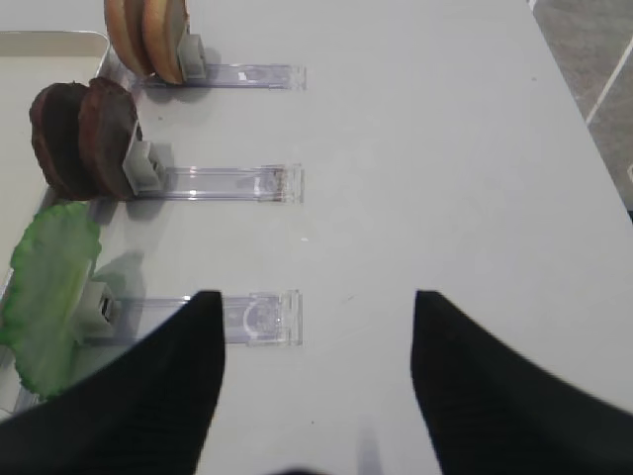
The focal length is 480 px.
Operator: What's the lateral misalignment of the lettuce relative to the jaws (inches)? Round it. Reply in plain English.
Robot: 6 inches to the left, approximately.
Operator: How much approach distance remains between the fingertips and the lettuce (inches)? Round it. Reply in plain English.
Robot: 5 inches forward.
